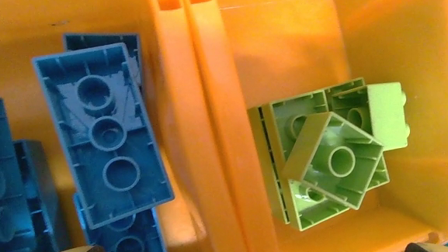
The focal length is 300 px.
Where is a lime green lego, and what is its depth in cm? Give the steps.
Pixel: (335, 157)
Edge pixels: (297, 139), (373, 175)
Apparent span = sqrt((373 - 297)^2 + (175 - 139)^2) = 84 px
Real span: about 3.6 cm
Distance = focal length * real span / apparent span = 300 * 3.6 / 84 = 12.9 cm
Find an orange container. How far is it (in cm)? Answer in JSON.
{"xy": [240, 36], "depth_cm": 17.4}
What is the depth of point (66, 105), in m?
0.111
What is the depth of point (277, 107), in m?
0.146
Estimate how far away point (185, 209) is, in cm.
16.5
